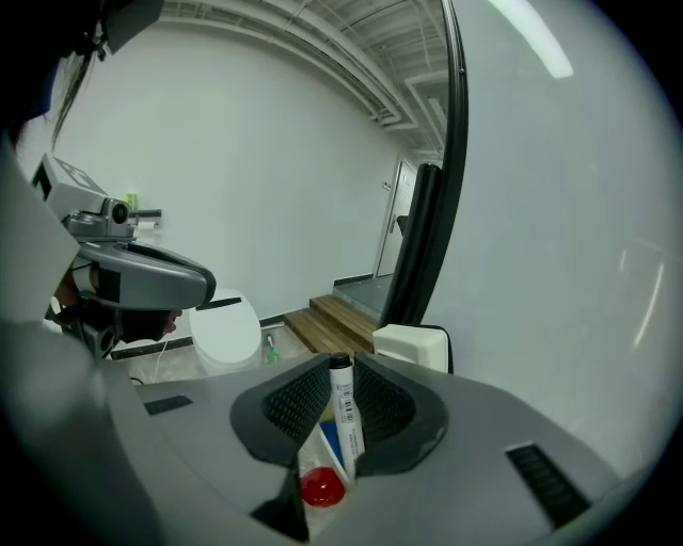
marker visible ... YES
